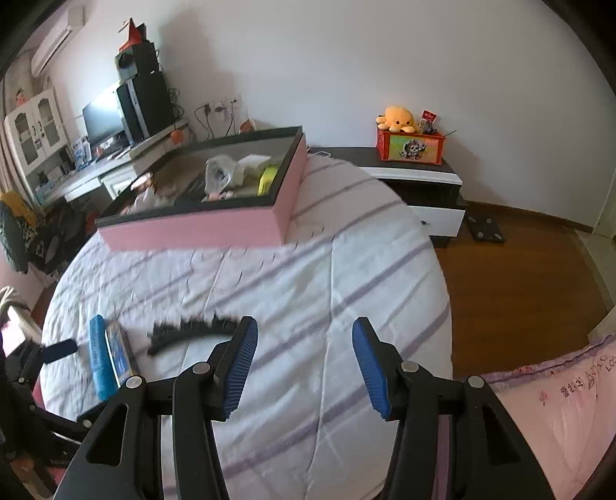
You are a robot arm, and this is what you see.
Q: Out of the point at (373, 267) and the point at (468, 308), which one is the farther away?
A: The point at (468, 308)
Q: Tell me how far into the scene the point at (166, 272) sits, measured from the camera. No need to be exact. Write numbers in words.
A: Twenty-three centimetres
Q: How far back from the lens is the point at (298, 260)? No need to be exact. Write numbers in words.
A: Twenty-one centimetres
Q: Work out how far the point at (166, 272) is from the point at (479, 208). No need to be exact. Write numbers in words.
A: One hundred seventy-nine centimetres
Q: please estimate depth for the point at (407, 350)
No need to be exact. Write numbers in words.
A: Fourteen centimetres
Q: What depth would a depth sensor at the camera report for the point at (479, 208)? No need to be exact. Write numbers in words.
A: One hundred thirty centimetres
